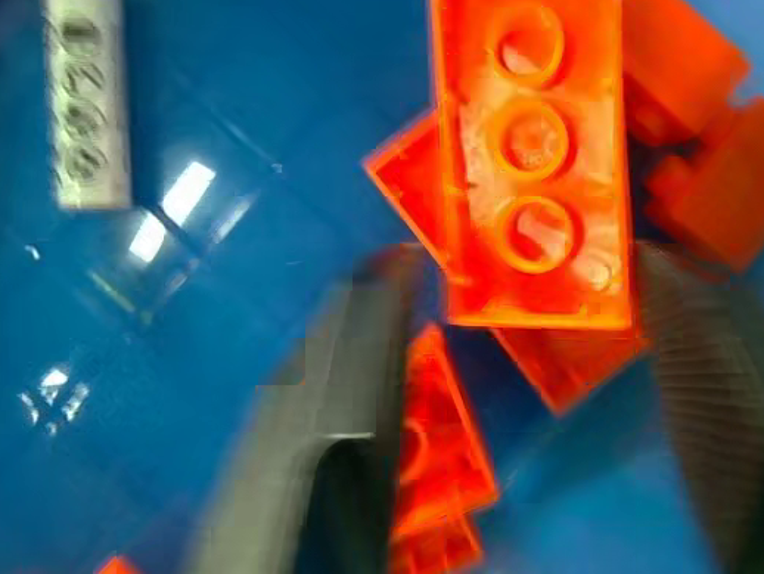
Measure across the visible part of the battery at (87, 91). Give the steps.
Real size ~ 1.8 cm
Endpoints: (48, 94), (125, 90)
Size in the image = sqrt((125 - 48)**2 + (94 - 90)**2) = 77 px
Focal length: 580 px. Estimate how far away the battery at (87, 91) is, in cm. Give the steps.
Distance from the camera = focal length * real size / size in the image = 580 * 1.8 / 77 = 13.6 cm
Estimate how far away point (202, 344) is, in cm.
14.9
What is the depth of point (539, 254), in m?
0.10
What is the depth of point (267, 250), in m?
0.15
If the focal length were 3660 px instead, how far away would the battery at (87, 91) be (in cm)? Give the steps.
Distance from the camera = focal length * real size / size in the image = 3660 * 1.8 / 77 = 85.6 cm
